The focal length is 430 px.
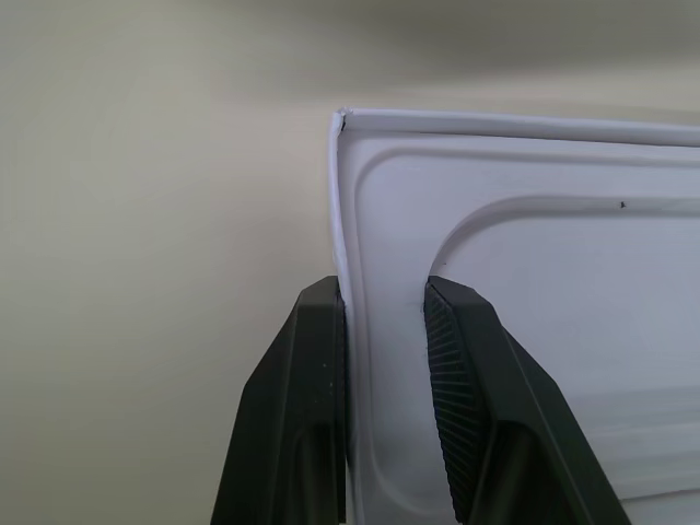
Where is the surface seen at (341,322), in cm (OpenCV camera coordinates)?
(0.0, 1.0, 7.5)

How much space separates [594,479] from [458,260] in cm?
5.7

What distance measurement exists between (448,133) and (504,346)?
64mm

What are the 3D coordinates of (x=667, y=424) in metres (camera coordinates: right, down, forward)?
(0.076, 0.039, 0.100)

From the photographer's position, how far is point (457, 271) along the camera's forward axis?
0.104m

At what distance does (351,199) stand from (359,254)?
0.014 meters

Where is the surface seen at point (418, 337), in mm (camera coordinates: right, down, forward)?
(16, 17, 94)

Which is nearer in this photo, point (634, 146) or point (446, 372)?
point (446, 372)

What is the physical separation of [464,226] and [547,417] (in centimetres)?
5.5

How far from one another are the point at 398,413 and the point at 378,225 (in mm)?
41

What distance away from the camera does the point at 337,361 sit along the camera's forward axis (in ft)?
0.217

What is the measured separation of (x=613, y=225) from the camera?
11.6 centimetres

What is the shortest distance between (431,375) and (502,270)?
0.040m

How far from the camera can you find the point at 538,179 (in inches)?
4.40

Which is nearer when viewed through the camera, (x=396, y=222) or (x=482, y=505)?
(x=482, y=505)

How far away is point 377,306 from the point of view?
0.093m

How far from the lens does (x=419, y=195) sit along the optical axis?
0.104 meters

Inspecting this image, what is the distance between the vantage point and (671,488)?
0.313 feet

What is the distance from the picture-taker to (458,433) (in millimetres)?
69

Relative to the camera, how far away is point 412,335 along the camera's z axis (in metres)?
0.094

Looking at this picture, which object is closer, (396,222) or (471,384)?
(471,384)
